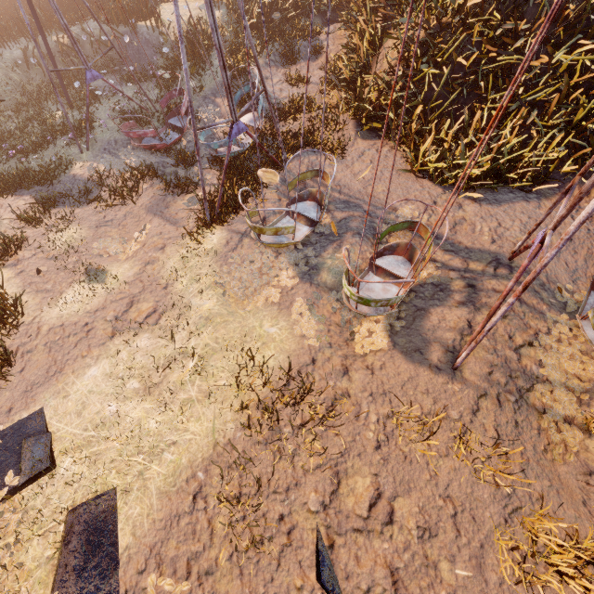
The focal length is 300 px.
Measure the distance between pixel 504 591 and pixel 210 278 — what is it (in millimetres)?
6381

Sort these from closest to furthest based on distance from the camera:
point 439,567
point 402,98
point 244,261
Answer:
1. point 439,567
2. point 244,261
3. point 402,98

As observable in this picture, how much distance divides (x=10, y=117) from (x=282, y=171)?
37.3ft

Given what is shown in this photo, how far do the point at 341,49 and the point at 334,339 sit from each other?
12.3 m

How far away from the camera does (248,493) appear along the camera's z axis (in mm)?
4129

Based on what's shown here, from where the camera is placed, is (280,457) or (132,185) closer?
(280,457)

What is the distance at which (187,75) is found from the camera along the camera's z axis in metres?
5.07

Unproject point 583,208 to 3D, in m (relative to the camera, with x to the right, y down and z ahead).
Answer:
(6.68, -2.07, 6.93)

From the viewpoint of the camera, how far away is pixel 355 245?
6648mm

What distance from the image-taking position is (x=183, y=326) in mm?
5699

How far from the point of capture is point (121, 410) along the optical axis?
16.0 feet

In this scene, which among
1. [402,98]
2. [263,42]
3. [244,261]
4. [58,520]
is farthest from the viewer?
[263,42]

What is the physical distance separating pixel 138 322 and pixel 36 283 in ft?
9.95

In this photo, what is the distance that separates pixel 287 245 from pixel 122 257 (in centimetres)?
407

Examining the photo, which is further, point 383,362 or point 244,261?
point 244,261

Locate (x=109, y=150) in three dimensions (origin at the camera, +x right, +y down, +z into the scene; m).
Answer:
(-6.04, -4.72, 9.59)

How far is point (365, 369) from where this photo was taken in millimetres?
5172

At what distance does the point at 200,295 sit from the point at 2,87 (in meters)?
13.8

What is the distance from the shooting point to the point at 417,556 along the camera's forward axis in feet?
12.0

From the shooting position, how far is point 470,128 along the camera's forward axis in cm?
810

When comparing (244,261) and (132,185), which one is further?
(132,185)

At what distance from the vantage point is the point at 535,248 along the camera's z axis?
4.11 metres

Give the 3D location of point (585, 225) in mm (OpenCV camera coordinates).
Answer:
(6455, -1590, 6652)
